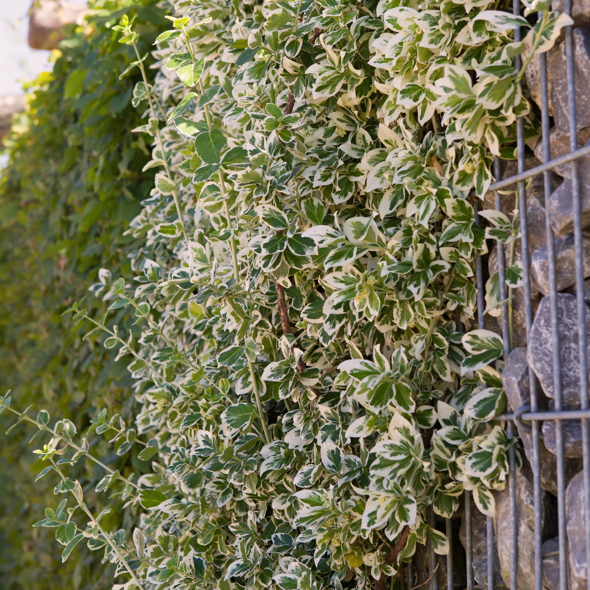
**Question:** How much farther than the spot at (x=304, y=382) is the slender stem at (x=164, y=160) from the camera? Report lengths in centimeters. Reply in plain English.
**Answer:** My estimate is 16.1 cm.

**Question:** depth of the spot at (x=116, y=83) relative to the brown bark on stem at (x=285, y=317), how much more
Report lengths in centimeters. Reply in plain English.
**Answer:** Approximately 36.4 cm.

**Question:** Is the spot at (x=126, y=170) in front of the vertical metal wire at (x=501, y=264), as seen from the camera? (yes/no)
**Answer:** no

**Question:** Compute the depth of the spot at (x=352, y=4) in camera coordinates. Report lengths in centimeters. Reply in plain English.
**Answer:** 73.4 cm from the camera.

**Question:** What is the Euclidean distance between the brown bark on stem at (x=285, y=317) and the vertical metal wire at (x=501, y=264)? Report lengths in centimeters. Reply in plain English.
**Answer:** Straight line: 21.2 cm.

